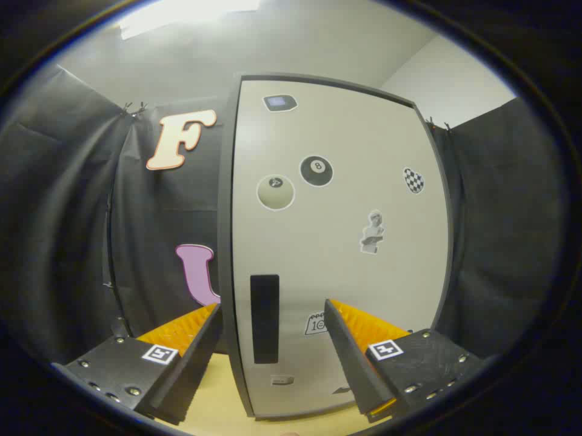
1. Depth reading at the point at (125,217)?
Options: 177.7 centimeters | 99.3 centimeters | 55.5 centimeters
55.5 centimeters
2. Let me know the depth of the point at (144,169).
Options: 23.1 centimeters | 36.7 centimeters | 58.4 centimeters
58.4 centimeters
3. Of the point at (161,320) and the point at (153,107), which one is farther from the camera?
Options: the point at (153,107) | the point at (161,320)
the point at (153,107)
